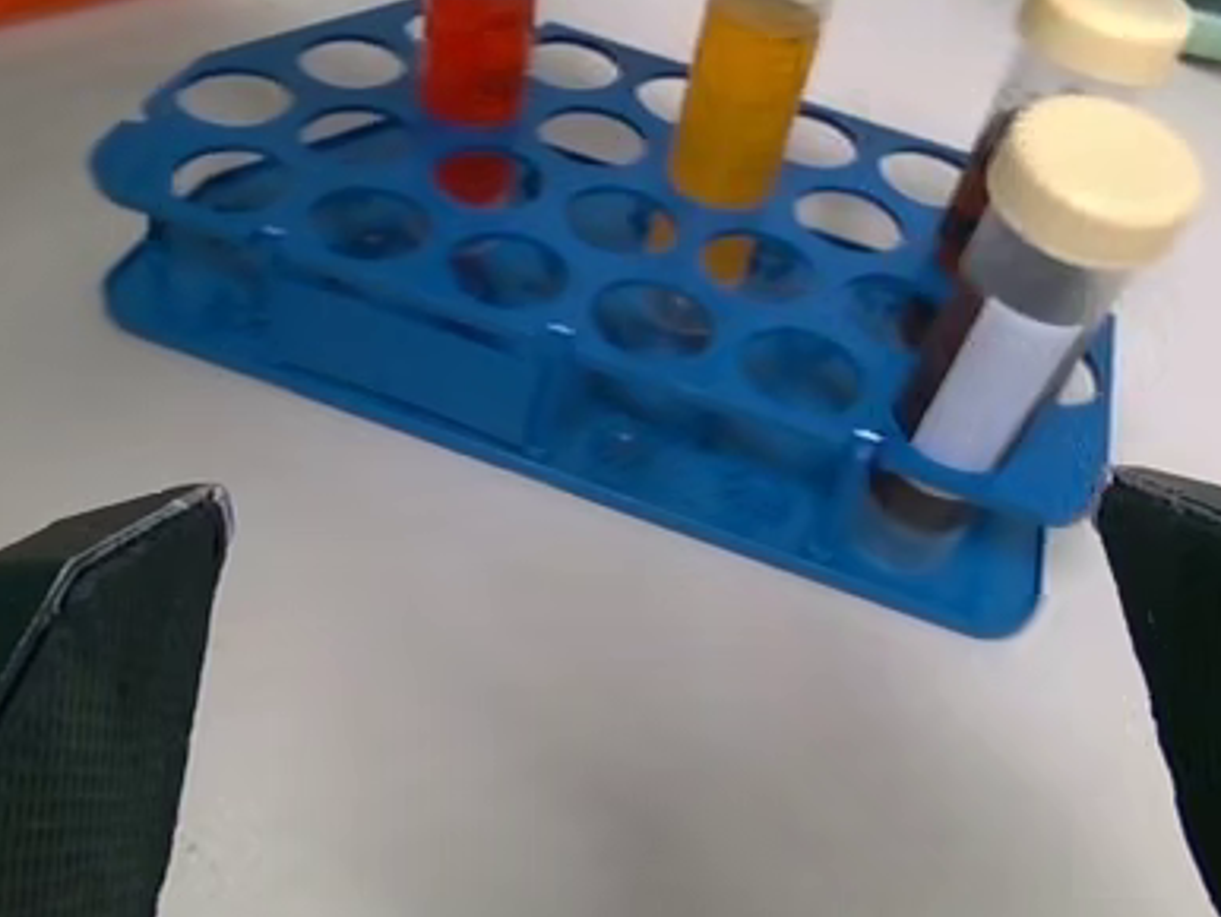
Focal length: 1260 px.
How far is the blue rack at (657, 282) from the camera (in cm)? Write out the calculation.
Physical size ≈ 23.9 cm
Edge pixels: (150, 100), (1105, 444)
Size in the image = sqrt((1105 - 150)^2 + (444 - 100)^2) = 1015 px
Depth = focal length * physical size / size in the image = 1260 * 23.9 / 1015 = 29.7 cm
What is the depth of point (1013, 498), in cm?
26.2
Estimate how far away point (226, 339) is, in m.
0.309
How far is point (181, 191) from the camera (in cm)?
29.6
